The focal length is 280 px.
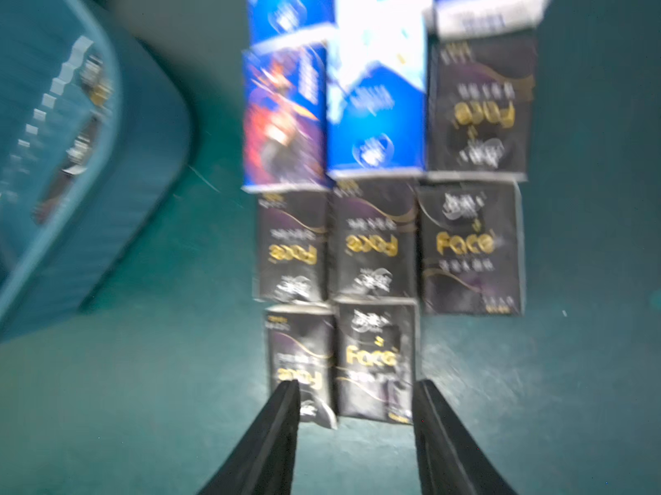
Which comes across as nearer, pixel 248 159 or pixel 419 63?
pixel 419 63

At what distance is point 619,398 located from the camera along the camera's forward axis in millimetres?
139

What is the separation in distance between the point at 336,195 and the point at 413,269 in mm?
57

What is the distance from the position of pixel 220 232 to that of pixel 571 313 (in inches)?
8.80

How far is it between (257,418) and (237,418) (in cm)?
14.6

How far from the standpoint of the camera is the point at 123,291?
23.6 centimetres

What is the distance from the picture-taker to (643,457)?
0.136 meters

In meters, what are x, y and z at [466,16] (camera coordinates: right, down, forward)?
(0.071, -0.113, 0.141)

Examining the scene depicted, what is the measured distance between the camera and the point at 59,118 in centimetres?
25.5

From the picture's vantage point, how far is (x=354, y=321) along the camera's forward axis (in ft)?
0.513

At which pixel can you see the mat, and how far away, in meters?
[605, 347], 0.140 meters

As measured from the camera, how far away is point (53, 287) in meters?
0.205

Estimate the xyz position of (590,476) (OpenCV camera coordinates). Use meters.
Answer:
(0.139, 0.114, 0.143)

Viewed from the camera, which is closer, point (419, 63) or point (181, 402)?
point (419, 63)

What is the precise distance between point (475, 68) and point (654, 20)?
93 millimetres

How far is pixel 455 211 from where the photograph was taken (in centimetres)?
14.0

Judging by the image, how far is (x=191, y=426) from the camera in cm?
22.0
